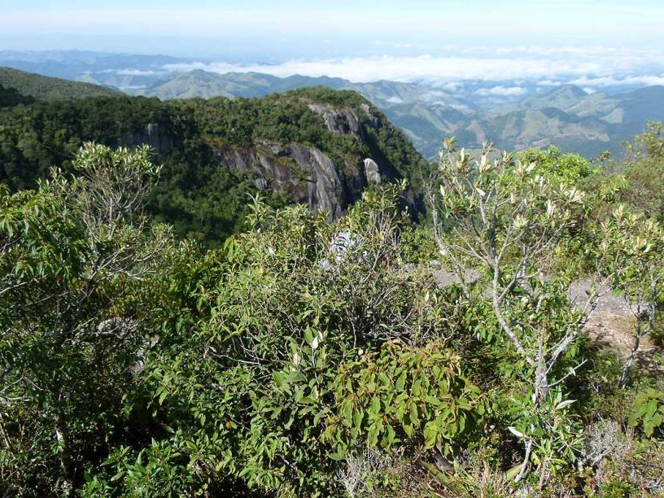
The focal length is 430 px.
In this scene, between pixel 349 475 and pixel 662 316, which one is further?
pixel 662 316

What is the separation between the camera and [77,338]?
17.1 ft

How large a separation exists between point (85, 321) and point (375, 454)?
399cm

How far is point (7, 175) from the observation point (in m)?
41.4

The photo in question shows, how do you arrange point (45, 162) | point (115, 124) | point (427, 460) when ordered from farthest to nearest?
point (115, 124) → point (45, 162) → point (427, 460)

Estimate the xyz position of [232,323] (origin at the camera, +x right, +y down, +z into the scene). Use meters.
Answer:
(-1.08, 0.80, 4.59)

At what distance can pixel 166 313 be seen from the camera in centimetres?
540

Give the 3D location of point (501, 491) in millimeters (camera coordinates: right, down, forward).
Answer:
(1465, 2104, 3778)

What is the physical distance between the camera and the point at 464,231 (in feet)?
15.7

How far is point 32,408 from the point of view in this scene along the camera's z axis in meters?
5.09

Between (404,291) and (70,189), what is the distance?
5.45 metres

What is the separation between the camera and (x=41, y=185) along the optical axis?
5805mm

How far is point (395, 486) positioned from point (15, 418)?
4540 mm

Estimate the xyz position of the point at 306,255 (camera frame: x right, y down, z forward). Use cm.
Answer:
(-34, 8, 554)

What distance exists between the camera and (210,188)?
61287 millimetres

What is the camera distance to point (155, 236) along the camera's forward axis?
7.70 m

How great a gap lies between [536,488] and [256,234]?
4.04 meters

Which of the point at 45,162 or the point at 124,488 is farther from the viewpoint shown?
the point at 45,162

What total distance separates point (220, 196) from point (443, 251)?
193ft

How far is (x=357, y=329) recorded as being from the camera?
202 inches

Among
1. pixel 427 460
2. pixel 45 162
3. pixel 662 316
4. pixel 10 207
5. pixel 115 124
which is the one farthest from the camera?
pixel 115 124

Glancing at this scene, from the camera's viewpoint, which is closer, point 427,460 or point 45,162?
point 427,460

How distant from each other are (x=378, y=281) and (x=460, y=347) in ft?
4.61
